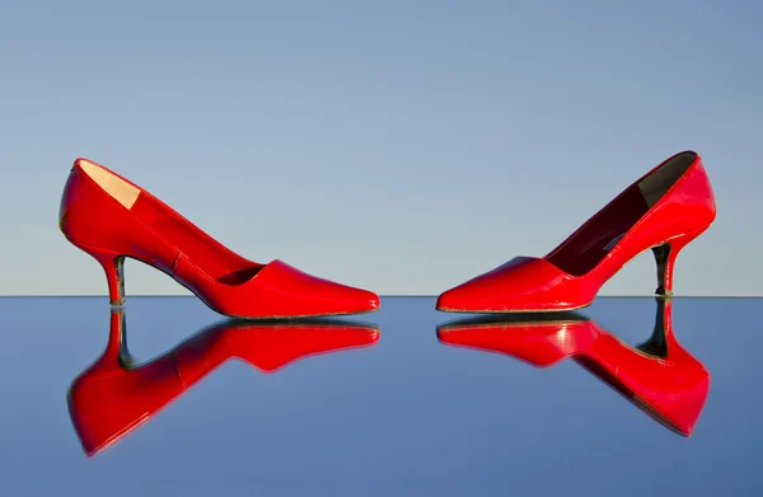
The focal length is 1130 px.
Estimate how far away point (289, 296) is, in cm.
81.3
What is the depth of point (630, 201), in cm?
96.0
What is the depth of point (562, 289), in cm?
83.5
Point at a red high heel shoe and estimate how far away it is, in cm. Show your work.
Position in the image: (188, 253)
Edge pixels: (61, 200), (369, 312)
Span in pixels = √((369 − 61)² + (312 − 200)²) = 328 px
Real span ≈ 25.0 cm
Depth = focal length × real span / span in pixels = 1130 × 25.0 / 328 = 86.1 cm
